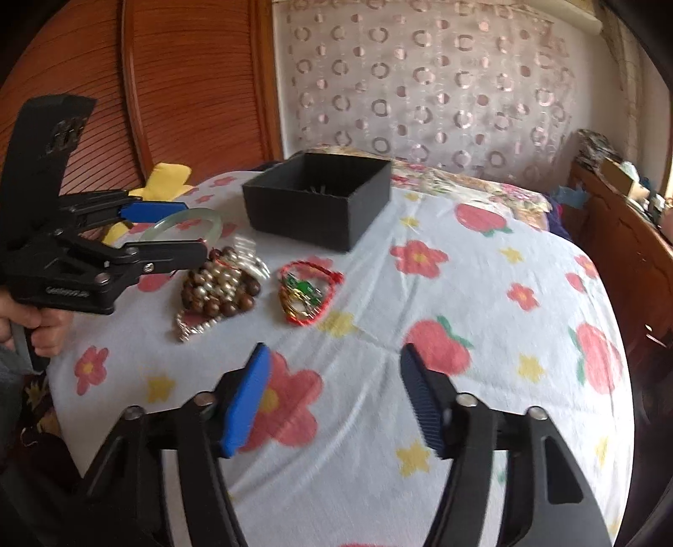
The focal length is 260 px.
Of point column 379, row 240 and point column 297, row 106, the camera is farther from point column 297, row 106.
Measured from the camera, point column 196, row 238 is 28.6 cm away.
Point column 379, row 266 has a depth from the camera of 22.9 cm.
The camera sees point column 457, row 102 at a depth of 138.4 cm.
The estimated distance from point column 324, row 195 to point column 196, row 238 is 18.0 cm.
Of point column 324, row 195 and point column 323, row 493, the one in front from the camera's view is point column 323, row 493.
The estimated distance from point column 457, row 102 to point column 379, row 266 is 193.9 cm.
